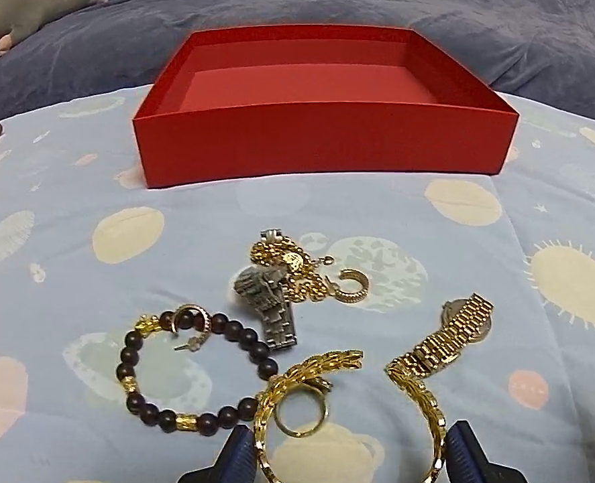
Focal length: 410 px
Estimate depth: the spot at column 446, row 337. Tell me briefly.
Approximately 16.4 cm.
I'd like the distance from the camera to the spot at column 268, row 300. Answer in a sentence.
The camera is 17.2 cm from the spot at column 268, row 300.
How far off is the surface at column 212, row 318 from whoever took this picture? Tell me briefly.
Around 17.1 cm.
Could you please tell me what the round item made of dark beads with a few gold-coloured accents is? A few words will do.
A beaded bracelet
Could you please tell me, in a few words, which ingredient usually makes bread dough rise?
Yeast
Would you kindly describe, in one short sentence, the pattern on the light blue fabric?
It has scattered rounded shapes in cream, pink and pale green.
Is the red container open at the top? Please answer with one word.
Yes
